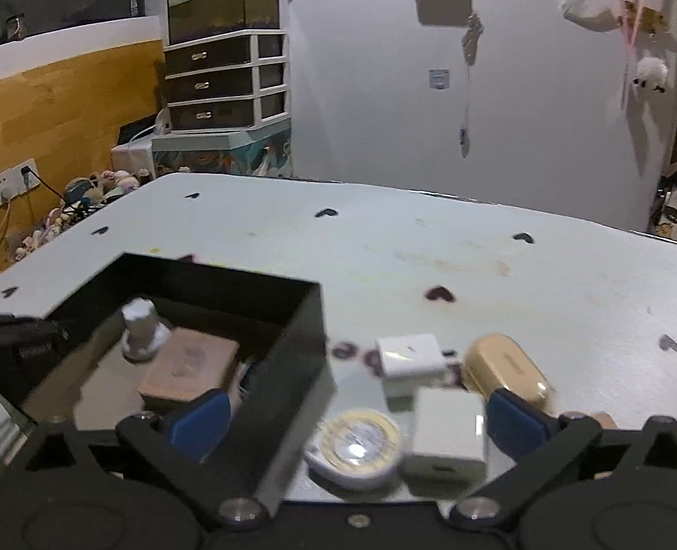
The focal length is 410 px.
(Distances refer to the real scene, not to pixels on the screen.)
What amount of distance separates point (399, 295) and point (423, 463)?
0.629ft

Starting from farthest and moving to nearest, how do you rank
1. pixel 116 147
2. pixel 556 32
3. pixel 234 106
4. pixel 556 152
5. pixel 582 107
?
pixel 116 147 → pixel 234 106 → pixel 556 152 → pixel 582 107 → pixel 556 32

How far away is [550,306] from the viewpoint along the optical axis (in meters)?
0.346

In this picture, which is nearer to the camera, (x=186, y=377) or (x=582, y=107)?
(x=186, y=377)

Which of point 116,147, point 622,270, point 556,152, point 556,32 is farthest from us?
point 116,147

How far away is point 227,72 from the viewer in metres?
1.004

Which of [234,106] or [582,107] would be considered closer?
[582,107]

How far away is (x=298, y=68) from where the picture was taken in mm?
1148

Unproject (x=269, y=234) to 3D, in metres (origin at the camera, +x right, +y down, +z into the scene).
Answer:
(-0.086, -0.051, 0.498)

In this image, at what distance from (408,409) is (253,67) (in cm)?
101.9

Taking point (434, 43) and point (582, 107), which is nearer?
point (582, 107)

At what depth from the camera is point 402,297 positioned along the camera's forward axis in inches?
14.67

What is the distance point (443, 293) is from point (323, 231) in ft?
0.600

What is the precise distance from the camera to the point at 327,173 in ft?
4.219

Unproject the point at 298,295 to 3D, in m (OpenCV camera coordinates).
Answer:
(-0.028, 0.014, 0.286)

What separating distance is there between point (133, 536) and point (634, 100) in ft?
3.906

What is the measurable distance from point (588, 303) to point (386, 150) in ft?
3.039

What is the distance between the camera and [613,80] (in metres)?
0.783

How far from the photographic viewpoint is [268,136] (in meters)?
1.150

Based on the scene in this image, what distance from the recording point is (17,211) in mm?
910

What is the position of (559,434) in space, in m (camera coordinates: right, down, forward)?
(0.047, 0.034, 0.073)

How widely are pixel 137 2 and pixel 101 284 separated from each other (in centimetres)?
146.5

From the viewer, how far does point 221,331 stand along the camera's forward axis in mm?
317
